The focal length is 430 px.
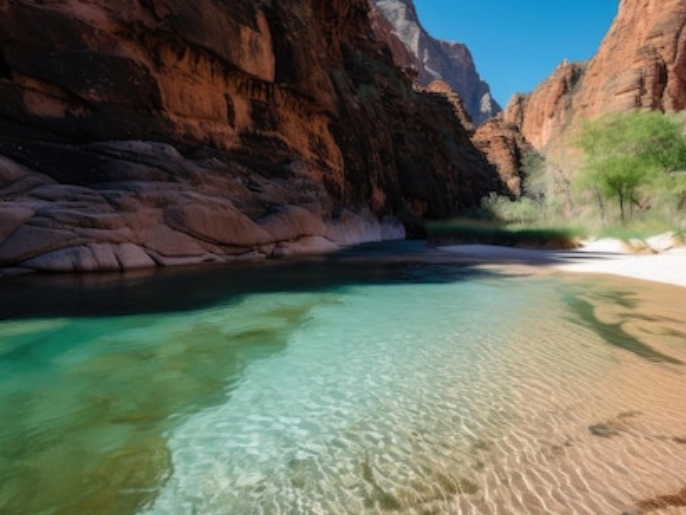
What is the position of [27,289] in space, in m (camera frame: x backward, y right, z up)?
(-5.99, -4.31, -0.45)

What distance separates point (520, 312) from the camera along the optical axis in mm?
4875

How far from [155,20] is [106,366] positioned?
12579 millimetres

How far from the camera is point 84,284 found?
6555 millimetres

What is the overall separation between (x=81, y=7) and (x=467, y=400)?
14.1m

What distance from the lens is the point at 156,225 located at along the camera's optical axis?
359 inches

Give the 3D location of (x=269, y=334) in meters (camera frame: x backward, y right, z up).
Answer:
(-4.04, -0.69, -0.73)

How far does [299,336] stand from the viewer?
3983 mm

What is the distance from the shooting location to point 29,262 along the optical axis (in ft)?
23.8

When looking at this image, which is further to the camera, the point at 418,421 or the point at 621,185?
the point at 621,185

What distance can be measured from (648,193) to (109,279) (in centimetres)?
1884

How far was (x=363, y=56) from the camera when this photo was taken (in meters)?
28.2

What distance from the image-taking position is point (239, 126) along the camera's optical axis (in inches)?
593

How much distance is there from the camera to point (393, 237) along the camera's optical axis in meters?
23.8

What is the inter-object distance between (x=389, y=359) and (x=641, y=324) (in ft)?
9.20

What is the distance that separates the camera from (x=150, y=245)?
8.82 metres

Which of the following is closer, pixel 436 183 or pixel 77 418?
pixel 77 418

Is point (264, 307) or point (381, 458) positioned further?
point (264, 307)

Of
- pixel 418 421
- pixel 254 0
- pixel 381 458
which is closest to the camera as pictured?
pixel 381 458

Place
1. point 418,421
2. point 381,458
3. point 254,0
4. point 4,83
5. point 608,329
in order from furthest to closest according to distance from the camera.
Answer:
point 254,0 > point 4,83 > point 608,329 > point 418,421 > point 381,458

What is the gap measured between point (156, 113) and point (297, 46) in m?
7.77

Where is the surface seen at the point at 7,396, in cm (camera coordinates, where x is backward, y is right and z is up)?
(-261, -201, -84)

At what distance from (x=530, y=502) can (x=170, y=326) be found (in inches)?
142
